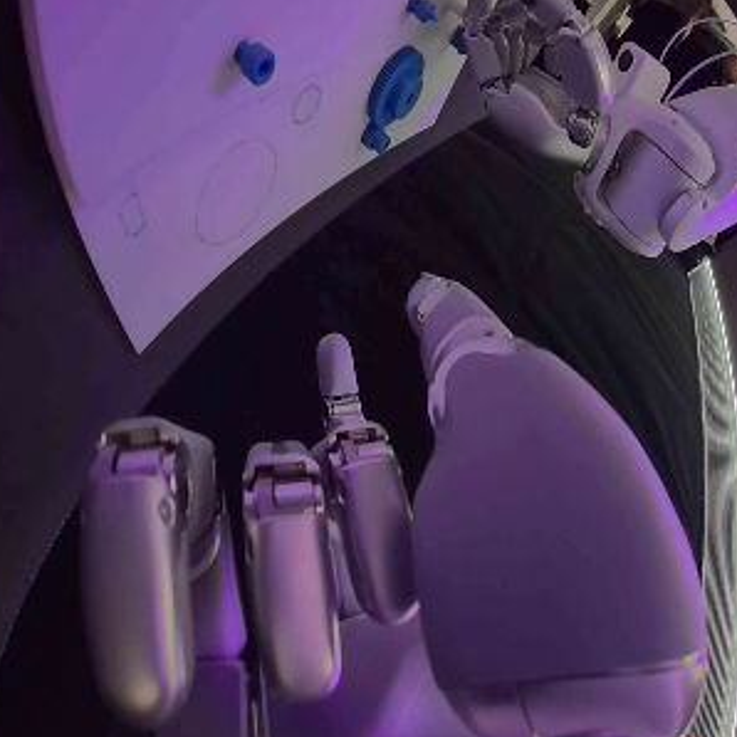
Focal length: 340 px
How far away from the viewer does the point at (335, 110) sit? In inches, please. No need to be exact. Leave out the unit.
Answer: 9
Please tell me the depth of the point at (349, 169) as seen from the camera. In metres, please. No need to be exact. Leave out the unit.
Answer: 0.31
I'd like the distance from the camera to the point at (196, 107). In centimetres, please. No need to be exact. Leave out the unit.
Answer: 12
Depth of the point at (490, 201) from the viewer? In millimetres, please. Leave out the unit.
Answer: 1010
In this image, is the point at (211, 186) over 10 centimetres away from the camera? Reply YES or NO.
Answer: YES
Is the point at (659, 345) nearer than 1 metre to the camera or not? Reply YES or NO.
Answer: NO
